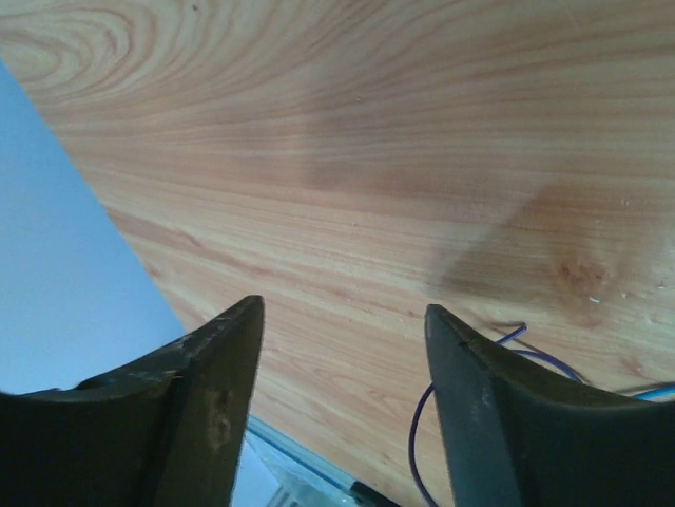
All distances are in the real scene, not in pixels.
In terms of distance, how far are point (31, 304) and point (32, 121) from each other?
0.140 meters

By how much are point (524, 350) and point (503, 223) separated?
5.4 cm

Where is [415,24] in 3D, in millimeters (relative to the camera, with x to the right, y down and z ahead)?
(17, -56, 98)

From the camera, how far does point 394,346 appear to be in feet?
0.638

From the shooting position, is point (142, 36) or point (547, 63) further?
point (142, 36)

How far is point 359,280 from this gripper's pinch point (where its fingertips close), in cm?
3.0

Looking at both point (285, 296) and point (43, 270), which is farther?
point (43, 270)

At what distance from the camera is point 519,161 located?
0.105 metres

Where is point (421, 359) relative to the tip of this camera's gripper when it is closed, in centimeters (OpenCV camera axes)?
(3.6, 2.8, 3.9)

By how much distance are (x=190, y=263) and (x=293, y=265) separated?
11.2 cm

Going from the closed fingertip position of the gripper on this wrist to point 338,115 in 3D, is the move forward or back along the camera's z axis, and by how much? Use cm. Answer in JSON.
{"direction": "back", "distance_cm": 2.0}

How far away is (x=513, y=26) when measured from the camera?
87 millimetres

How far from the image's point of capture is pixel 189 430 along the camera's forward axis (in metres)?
0.082

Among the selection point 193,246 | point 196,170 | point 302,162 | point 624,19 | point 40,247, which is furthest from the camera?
point 40,247

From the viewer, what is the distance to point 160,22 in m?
0.149

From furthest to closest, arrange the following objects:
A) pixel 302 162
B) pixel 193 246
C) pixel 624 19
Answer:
pixel 193 246 → pixel 302 162 → pixel 624 19

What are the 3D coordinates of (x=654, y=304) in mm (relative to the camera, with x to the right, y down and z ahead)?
(82, 13, 107)

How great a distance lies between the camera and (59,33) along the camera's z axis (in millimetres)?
193

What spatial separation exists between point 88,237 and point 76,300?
5.5cm

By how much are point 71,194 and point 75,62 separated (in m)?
0.156

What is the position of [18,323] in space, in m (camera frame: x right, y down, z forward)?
(-0.255, 0.052, 0.318)

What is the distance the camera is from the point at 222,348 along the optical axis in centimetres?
10.2

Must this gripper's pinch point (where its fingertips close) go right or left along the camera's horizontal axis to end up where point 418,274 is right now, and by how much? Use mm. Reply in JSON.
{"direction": "right", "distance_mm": 28}

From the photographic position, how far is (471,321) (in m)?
0.152

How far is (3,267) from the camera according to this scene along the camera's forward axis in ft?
0.994

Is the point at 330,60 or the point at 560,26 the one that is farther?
the point at 330,60

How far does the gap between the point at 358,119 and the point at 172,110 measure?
0.099m
